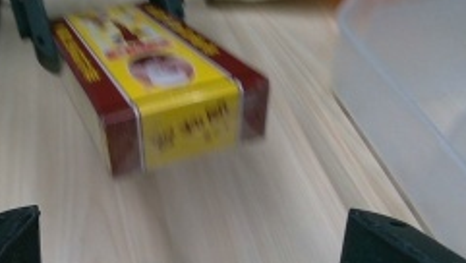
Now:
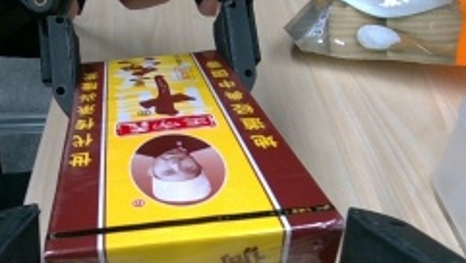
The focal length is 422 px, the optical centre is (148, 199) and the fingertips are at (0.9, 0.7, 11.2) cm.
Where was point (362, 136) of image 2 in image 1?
[272, 60]
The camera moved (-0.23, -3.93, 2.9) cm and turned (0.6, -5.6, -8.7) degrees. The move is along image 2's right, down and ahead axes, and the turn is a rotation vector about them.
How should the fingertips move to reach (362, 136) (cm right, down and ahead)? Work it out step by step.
In image 1: (272, 60)
Lens distortion: small
Corrected for the turn = (272, 60) rotated by (-0.6, 5.6, 8.7) degrees = (338, 84)
Parallax in y = 84 − 136 = -52 px
Pixels from centre = 84 − 199 = -115 px
Depth = (focal length × move down − pixels from centre × move ahead) / parallax = (422 × (-3.93) − (-115) × 2.9) / (-52) = (-1658.46 − (-333.5)) / (-52) = -1324.96 / (-52) = 25.5 cm
Right of the camera = (x − centre x) × depth / focal length = (362 − 148) × 25.5 / 422 = 12.9 cm
Down from the camera = (y − centre y) × depth / focal length = (136 − 199) × 25.5 / 422 = -3.8 cm
From the fingertips = (right, down, depth) − fingertips = (12.9, -3.8, 25.5) − (0.9, 0.7, 11.2) = (12.0, -4.5, 14.3) cm
If I closed now, would that point be between the fingertips? no
